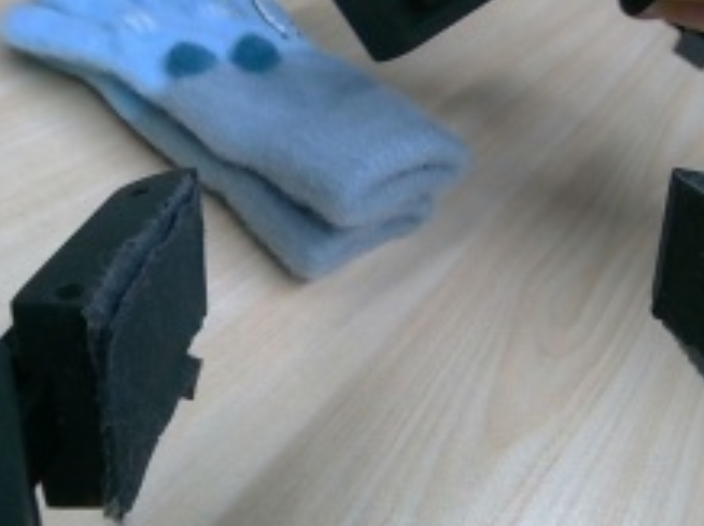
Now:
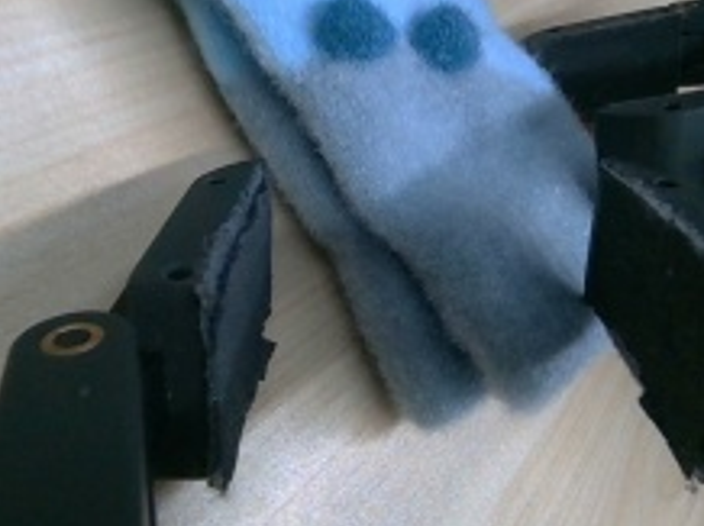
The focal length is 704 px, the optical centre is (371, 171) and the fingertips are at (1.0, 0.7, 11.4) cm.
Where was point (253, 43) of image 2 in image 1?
[133, 85]
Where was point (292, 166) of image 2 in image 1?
[186, 154]
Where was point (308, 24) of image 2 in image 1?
[160, 65]
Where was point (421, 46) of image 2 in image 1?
[236, 60]
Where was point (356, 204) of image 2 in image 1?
[214, 148]
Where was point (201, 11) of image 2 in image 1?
[107, 84]
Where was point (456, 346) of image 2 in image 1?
[301, 206]
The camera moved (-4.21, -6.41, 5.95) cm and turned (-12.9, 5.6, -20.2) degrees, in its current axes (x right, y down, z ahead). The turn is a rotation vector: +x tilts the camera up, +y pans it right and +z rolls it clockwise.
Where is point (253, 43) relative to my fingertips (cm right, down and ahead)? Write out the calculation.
In image 1: (133, 85)
Lens distortion: small
Corrected for the turn = (133, 85) rotated by (12.9, -5.6, 20.2) degrees = (114, -188)
Disparity in y = -188 − 43 = -231 px
Pixels from centre = -188 − 171 = -359 px
Depth = (focal length × move down − pixels from centre × move ahead) ÷ disparity = (704 × (-6.41) − (-359) × 5.95) ÷ (-231) = (-4512.64 − (-2136.05)) ÷ (-231) = -2376.59 ÷ (-231) = 10.3 cm
Right of the camera = (x − centre x) × depth ÷ focal length = (253 − 371) × 10.3 ÷ 704 = -1.7 cm
Down from the camera = (y − centre y) × depth ÷ focal length = (43 − 171) × 10.3 ÷ 704 = -1.9 cm
From the fingertips = (right, down, depth) − fingertips = (-1.7, -1.9, 10.3) − (1.0, 0.7, 11.4) = (-2.7, -2.6, -1.1) cm
Between the fingers? no
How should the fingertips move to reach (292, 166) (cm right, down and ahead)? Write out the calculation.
In image 1: (186, 154)
Lens distortion: small
Corrected for the turn = (186, 154) rotated by (12.9, -5.6, 20.2) degrees = (150, -90)
Disparity in y = -90 − 166 = -256 px
Pixels from centre = -90 − 171 = -261 px
Depth = (focal length × move down − pixels from centre × move ahead) ÷ disparity = (704 × (-6.41) − (-261) × 5.95) ÷ (-256) = (-4512.64 − (-1552.95)) ÷ (-256) = -2959.69 ÷ (-256) = 11.6 cm
Right of the camera = (x − centre x) × depth ÷ focal length = (292 − 371) × 11.6 ÷ 704 = -1.3 cm
Down from the camera = (y − centre y) × depth ÷ focal length = (166 − 171) × 11.6 ÷ 704 = -0.1 cm
From the fingertips = (right, down, depth) − fingertips = (-1.3, -0.1, 11.6) − (1.0, 0.7, 11.4) = (-2.3, -0.8, 0.2) cm
Between the fingers? maybe
